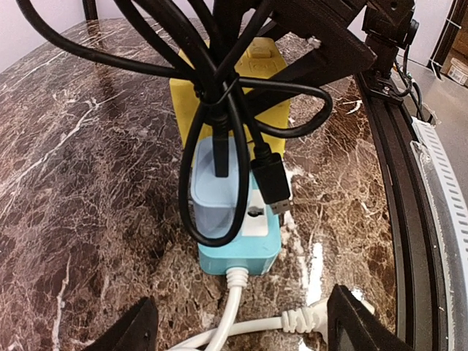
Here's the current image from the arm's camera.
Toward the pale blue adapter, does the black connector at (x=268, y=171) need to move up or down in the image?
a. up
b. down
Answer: b
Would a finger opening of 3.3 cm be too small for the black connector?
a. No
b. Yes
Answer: a
